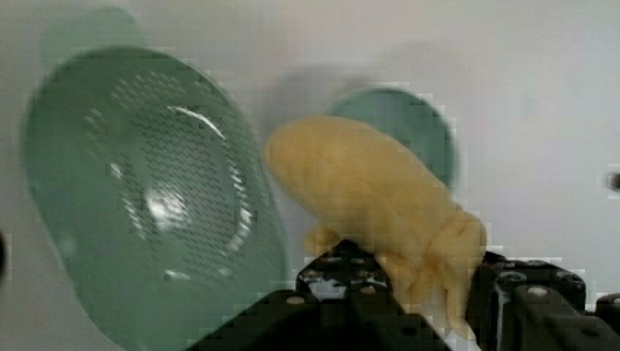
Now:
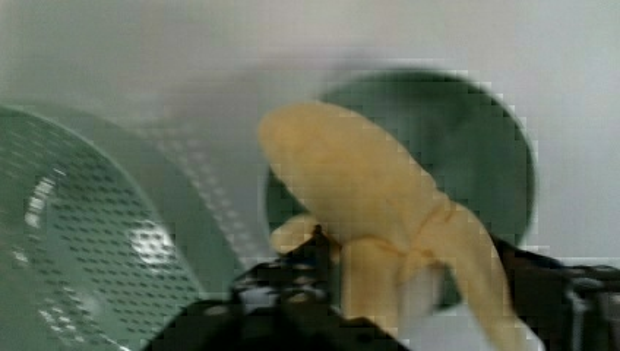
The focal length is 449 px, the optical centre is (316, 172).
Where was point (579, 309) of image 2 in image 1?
on the gripper
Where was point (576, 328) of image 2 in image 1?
on the gripper
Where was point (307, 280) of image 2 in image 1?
on the gripper
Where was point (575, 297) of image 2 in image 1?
on the gripper
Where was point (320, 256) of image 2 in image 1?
on the gripper
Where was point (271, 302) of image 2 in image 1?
on the gripper
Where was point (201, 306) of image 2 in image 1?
on the gripper
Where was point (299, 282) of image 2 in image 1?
on the gripper
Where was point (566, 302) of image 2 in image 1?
on the gripper
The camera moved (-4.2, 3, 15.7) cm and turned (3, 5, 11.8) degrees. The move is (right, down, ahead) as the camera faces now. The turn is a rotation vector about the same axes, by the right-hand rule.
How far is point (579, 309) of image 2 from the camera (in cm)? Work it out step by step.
Same point in image 1: it moves with the camera, so can't triangulate
Depth ≈ 11.4 cm
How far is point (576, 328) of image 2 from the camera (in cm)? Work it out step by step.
Same point in image 1: it moves with the camera, so can't triangulate
Depth ≈ 11.5 cm
